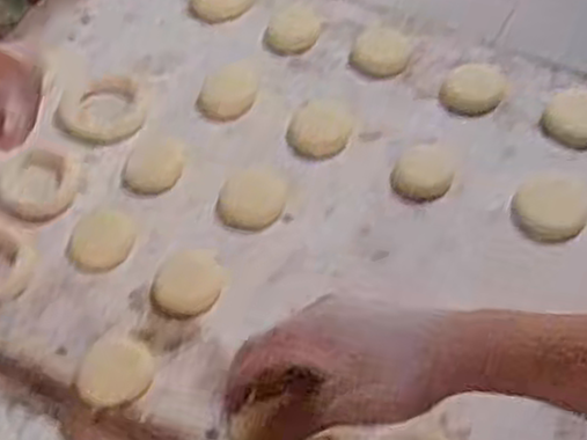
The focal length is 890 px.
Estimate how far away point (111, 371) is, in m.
0.59
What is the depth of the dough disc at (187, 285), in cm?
62.6
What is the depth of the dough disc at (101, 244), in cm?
64.9
